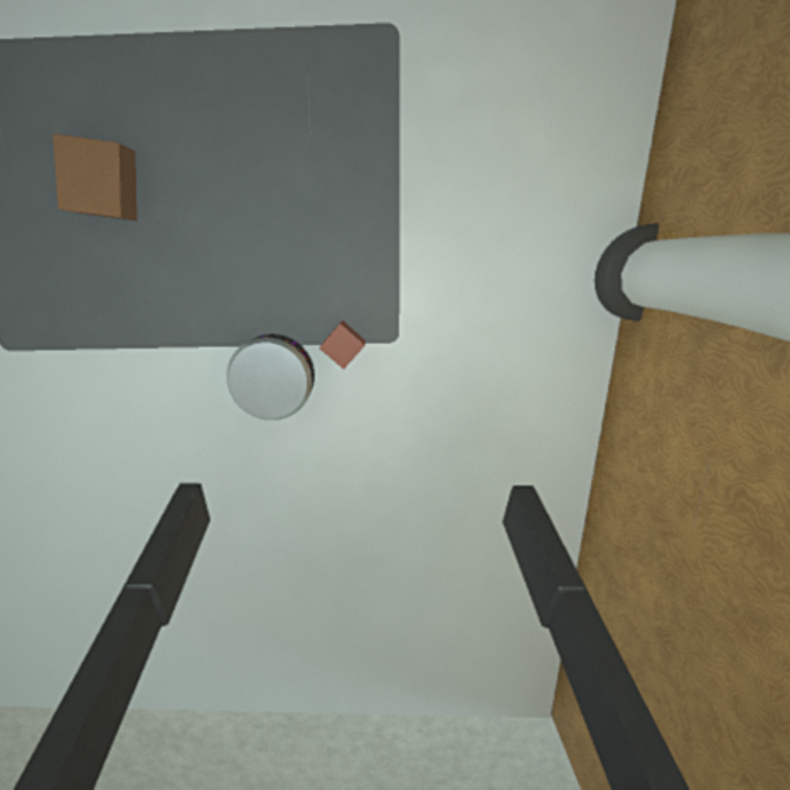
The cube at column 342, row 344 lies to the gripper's left.
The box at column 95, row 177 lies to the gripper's left.
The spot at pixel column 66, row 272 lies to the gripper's left.
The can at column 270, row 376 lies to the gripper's left.
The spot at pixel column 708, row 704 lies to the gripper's right.
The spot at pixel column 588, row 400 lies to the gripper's right.
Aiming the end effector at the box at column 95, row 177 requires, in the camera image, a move up.
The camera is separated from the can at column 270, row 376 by 0.392 metres.
